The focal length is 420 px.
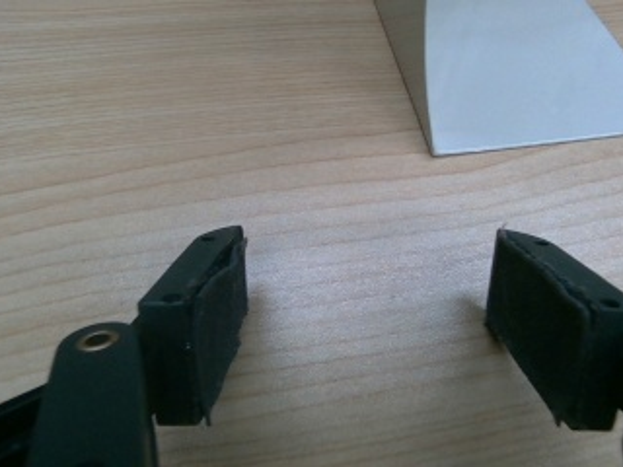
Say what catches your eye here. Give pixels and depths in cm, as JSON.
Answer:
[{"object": "metal rack", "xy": [518, 72], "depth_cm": 14.9}]

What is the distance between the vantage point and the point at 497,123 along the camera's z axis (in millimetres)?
137

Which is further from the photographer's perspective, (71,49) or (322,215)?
(71,49)

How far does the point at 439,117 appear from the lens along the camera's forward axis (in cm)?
13.8

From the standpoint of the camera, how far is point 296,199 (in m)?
0.123

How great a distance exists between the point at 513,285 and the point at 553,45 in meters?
0.123

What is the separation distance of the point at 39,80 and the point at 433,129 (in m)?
0.138

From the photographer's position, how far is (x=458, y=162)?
0.129 meters

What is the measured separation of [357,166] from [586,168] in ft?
0.232

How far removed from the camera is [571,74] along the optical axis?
0.484 feet

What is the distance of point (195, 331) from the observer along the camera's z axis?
0.215ft

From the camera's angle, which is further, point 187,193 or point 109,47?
point 109,47

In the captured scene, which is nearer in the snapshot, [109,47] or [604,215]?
[604,215]

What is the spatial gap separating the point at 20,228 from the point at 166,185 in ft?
0.135

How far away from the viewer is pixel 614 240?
113mm

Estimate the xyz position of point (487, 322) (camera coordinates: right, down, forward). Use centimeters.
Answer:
(4.4, 2.2, 10.3)

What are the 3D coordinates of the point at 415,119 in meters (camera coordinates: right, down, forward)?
(0.035, -0.038, 0.138)

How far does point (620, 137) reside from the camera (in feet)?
0.434
